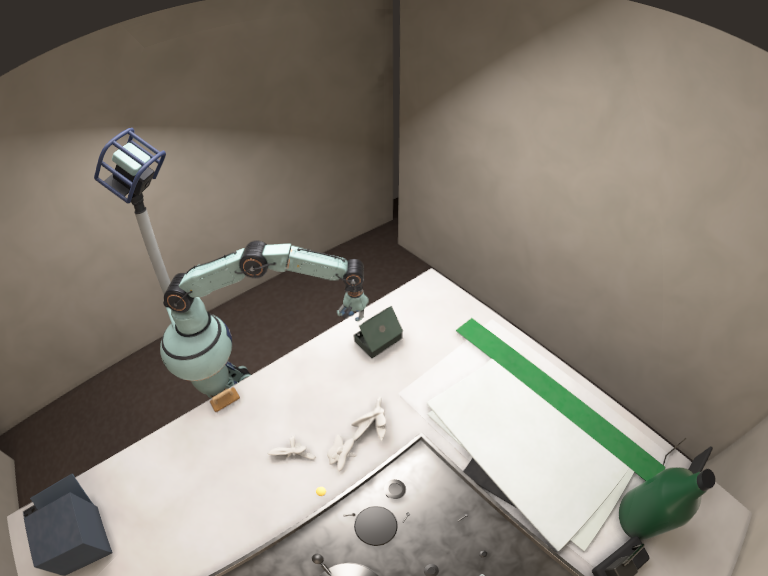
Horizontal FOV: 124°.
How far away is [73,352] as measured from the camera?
198.5cm

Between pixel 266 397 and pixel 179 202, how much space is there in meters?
1.580

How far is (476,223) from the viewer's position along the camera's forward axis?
2.481 m

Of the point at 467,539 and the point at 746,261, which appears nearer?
the point at 467,539

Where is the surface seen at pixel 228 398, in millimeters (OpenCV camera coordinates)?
(-652, 464, 1345)

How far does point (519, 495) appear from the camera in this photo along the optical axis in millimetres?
1040

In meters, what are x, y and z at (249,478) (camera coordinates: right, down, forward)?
(-0.496, 0.702, 1.117)

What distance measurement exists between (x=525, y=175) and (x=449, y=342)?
1.147 m

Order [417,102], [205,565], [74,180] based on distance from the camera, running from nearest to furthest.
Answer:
1. [205,565]
2. [74,180]
3. [417,102]

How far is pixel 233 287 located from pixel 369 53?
2.237 metres

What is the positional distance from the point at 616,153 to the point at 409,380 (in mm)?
1509

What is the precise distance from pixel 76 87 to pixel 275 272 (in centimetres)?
220.9

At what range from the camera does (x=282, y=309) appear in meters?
2.773

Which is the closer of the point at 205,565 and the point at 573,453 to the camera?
the point at 205,565

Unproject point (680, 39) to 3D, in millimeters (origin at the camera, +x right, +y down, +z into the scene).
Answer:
(1285, -1077, 878)

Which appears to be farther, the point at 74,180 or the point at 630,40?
the point at 74,180

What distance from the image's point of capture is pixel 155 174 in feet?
3.705

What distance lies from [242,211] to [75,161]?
1.315m

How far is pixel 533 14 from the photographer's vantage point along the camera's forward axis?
136.1 centimetres

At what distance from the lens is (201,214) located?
2.291 m

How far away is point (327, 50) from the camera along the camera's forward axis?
219.4cm

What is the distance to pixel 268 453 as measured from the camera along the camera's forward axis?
1165 mm

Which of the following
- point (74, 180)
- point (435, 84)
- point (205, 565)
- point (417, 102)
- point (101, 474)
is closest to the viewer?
point (205, 565)
